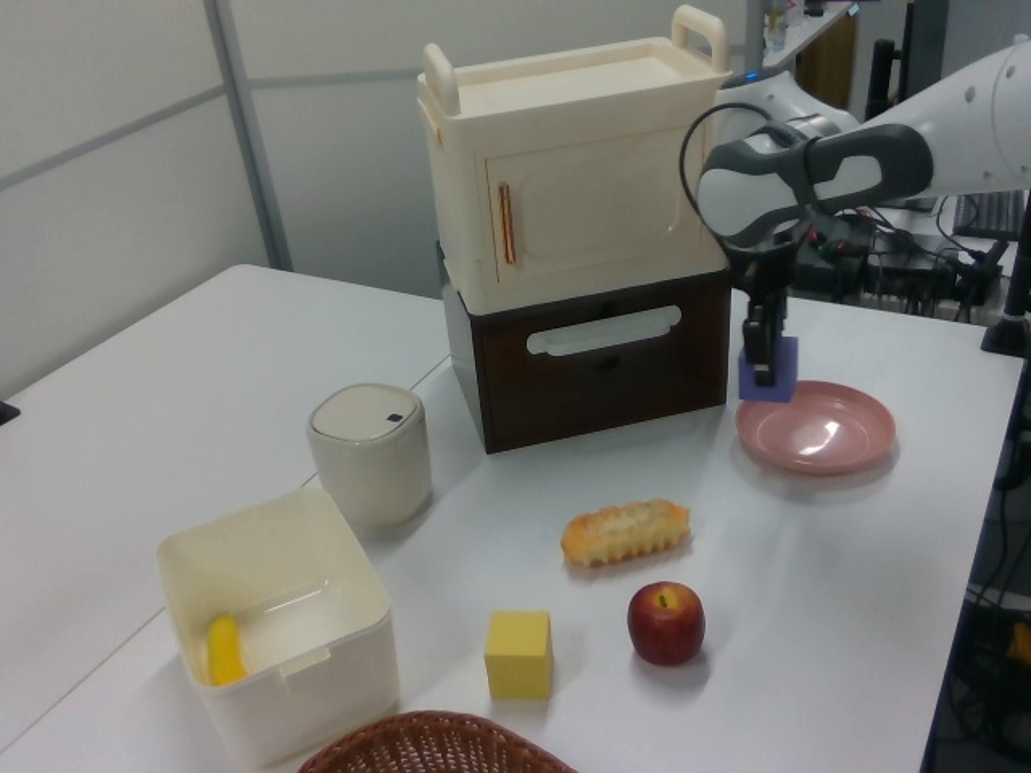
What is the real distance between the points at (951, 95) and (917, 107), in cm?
2.6
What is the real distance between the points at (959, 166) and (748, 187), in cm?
19.2
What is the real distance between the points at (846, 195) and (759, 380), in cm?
36.8
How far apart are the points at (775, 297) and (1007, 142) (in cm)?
43.5
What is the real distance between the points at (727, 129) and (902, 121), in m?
0.263
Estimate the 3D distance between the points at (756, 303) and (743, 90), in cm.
24.1
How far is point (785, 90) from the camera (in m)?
0.979
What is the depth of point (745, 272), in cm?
109.7
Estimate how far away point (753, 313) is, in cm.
110.7
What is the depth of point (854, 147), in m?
0.801
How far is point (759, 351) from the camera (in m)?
1.131
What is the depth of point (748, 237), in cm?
93.9
